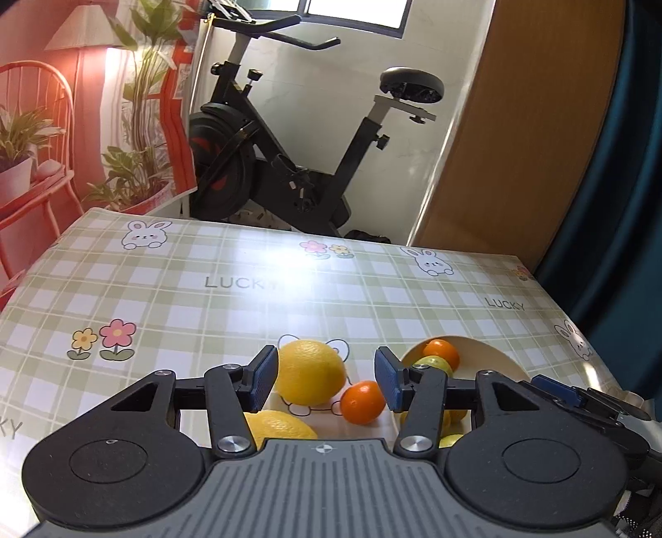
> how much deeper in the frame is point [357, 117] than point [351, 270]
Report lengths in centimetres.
73.0 centimeters
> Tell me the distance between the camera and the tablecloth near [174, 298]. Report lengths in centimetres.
31.8 centimeters
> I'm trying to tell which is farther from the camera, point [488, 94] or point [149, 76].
Point [149, 76]
